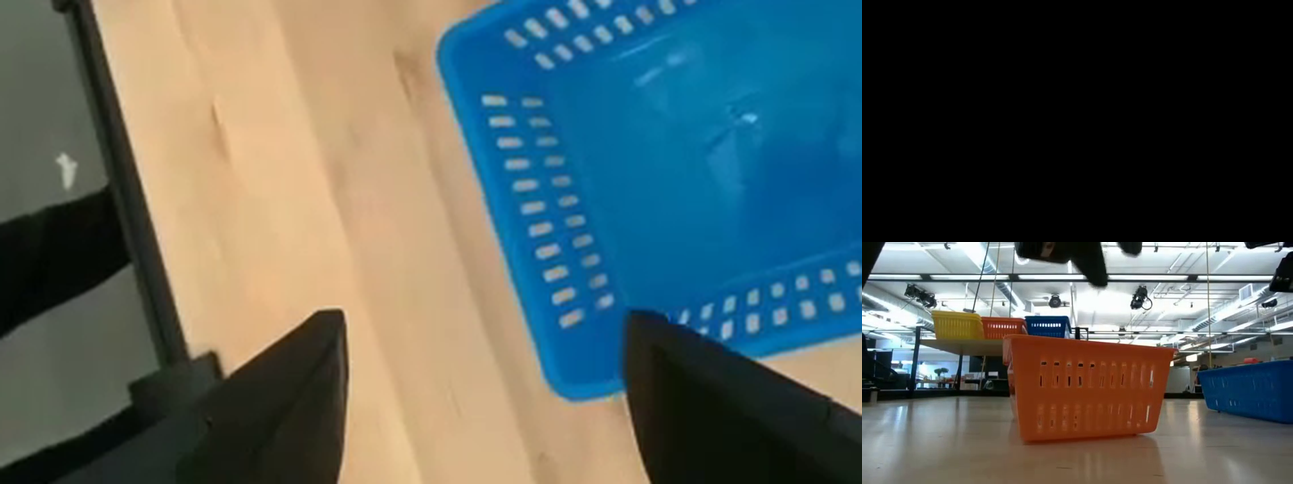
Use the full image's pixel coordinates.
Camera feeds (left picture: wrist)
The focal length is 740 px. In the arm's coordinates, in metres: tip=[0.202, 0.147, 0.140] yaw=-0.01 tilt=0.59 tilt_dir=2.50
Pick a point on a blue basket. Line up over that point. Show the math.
Blue basket: pixel (819, 94)
Where the gripper would land: (681, 256)
Error right in the image ≈ 0.039 m
Error up in the image ≈ 0.051 m
Image right, in the arm's axes = (cos(yaw), sin(yaw)) = (cos(-0.01), sin(-0.01)) = (1.000, -0.010)
Image up, in the arm's axes = (-sin(yaw), cos(yaw)) = (0.010, 1.000)
Move = error right * image right + error up * image up = 0.039 * (1.000, -0.010) + 0.051 * (0.010, 1.000) = (0.040, 0.051) m
Target = tip + move = (0.202, 0.147) + (0.040, 0.051) = (0.242, 0.198) m
Length of the move = sqrt(0.040^2 + 0.051^2) = 0.065 m
Lined up before the move (within 0.02 m)? 0.065 >= 0.02, so no
